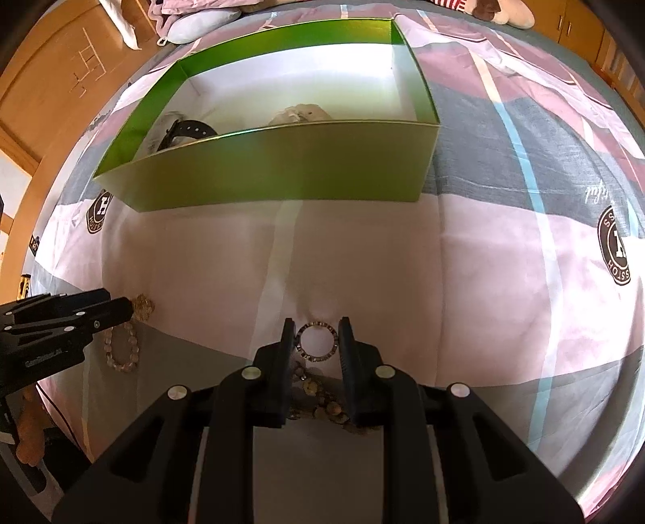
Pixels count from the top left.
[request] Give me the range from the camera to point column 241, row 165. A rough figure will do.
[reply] Looks like 6 inches.
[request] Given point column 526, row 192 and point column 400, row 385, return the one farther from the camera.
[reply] Point column 526, row 192 is farther.
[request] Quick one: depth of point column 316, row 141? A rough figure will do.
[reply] It's about 5 inches away.
